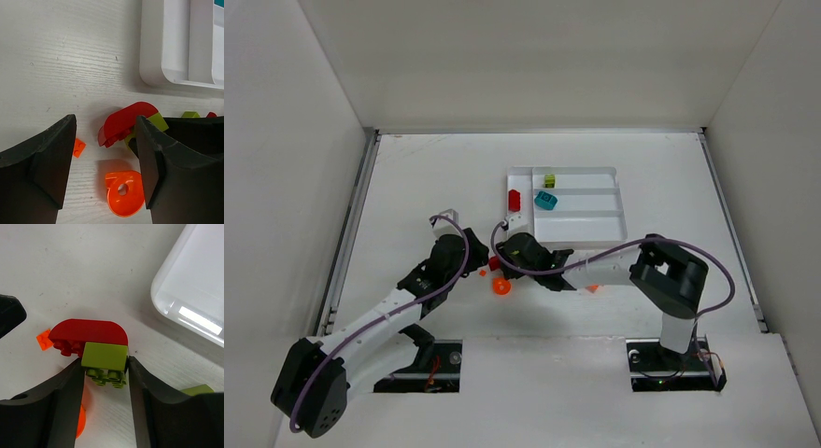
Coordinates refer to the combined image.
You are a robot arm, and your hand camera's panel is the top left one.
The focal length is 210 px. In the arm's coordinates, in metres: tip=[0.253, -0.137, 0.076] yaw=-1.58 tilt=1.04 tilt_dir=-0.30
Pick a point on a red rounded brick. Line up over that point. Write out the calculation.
Red rounded brick: pixel (124, 122)
Going straight down, the gripper lands at: (79, 118)
Offset right in the picture: about 0.033 m
Offset up in the picture: about -0.004 m
Picture right, in the arm's axes = (cos(yaw), sin(yaw)) = (cos(-1.58), sin(-1.58)) = (-0.009, -1.000)
Picture up, in the arm's axes = (-sin(yaw), cos(yaw)) = (1.000, -0.009)
Move = offset right * picture right + offset up * picture up = 0.033 * (-0.009, -1.000) + (-0.004) * (1.000, -0.009) = (-0.004, -0.033) m
New position = tip + move = (0.253, -0.137) + (-0.004, -0.033) = (0.249, -0.170) m
Length of the move = sqrt((-0.004)^2 + (-0.033)^2) = 0.033 m
Already lined up (within 0.02 m)? 0.033 >= 0.02, so no
